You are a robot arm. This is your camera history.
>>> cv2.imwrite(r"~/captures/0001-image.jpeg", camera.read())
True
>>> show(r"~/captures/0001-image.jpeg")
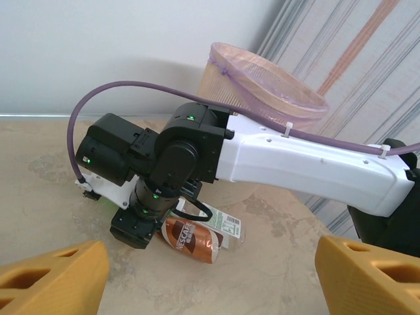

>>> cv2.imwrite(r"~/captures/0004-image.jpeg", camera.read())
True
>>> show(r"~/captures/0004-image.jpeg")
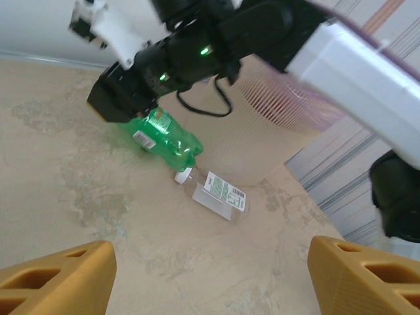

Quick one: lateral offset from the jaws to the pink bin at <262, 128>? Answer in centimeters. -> right by 9.5 centimetres
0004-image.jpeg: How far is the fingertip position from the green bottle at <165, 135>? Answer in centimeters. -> 28.5 centimetres
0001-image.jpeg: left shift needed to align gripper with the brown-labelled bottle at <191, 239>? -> yes
